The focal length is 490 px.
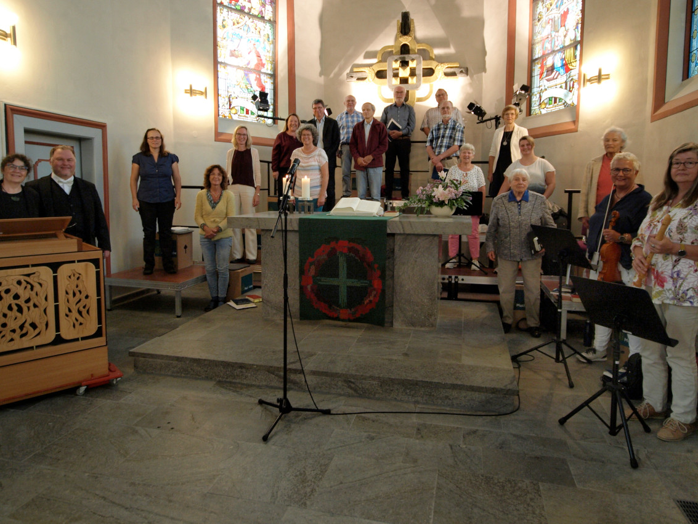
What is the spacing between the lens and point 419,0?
962cm

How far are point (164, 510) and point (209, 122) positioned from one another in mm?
7152

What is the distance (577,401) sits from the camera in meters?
3.42

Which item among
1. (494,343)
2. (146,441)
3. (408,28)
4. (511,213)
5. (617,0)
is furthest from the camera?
(408,28)

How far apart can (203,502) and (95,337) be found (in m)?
1.76

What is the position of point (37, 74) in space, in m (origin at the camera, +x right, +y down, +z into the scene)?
(-3.33, -2.00, 5.32)

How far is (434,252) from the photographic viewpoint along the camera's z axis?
4190 mm

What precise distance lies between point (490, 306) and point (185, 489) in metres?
3.70

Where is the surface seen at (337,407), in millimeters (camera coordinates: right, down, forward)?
(-76, 956, 3244)

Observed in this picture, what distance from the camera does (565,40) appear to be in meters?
8.01

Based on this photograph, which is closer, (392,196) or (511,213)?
(511,213)

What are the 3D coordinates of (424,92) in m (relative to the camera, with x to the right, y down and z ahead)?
(1.47, -3.31, 9.65)

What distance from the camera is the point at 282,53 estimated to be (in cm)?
964

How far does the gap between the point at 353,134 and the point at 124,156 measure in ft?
10.2

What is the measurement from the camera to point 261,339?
13.5 ft

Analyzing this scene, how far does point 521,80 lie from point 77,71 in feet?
22.8

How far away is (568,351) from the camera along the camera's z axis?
14.9 ft

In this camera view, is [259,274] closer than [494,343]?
No

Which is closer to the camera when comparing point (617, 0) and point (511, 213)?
point (511, 213)

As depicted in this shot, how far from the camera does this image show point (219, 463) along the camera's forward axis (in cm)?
259

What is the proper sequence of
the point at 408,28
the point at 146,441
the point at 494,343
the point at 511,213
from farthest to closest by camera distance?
the point at 408,28 > the point at 511,213 > the point at 494,343 > the point at 146,441

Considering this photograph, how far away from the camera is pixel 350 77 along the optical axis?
9.84m

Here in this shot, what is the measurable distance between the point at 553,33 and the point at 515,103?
1.34 m
